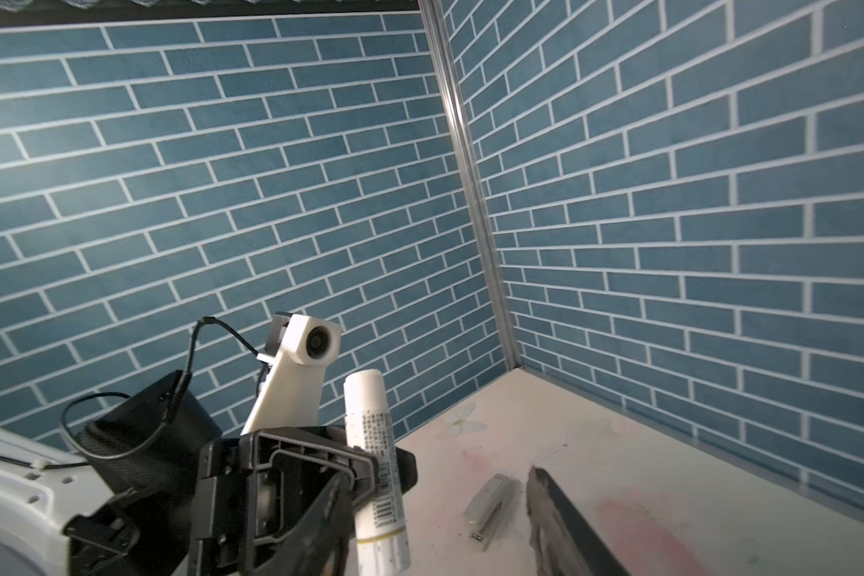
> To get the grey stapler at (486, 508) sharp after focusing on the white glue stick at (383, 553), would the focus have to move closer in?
No.
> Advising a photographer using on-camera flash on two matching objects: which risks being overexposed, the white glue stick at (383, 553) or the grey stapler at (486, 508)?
The white glue stick.
